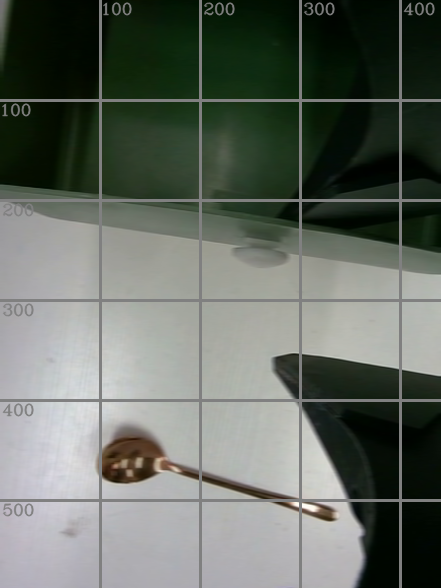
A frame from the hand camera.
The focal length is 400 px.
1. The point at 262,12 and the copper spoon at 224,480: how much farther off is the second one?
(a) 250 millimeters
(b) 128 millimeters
b
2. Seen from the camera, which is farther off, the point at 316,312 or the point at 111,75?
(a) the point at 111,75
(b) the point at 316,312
b
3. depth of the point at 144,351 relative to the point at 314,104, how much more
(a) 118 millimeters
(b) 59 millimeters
a
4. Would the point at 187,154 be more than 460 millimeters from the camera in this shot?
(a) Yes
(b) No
b
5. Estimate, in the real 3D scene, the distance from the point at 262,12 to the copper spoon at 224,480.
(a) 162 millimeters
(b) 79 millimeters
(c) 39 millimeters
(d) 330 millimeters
d
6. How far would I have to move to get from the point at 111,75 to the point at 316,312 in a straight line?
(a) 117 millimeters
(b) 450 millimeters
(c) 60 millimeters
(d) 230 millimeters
d
